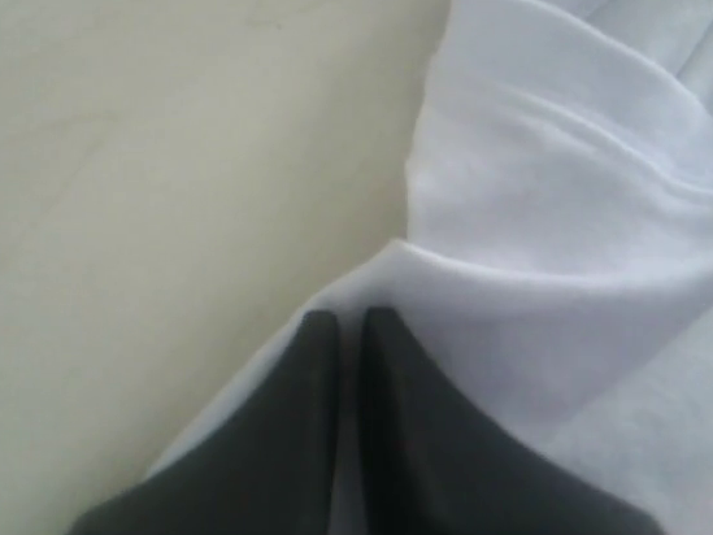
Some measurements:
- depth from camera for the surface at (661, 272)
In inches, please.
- 5.4in from the camera.
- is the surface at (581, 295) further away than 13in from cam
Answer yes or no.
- no
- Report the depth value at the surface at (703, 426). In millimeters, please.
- That's 135mm.
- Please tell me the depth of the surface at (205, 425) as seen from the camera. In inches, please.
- The camera is 4.7in from the surface at (205, 425).
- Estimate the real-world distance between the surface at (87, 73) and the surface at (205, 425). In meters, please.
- ~0.075m
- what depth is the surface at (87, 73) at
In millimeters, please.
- About 130mm.
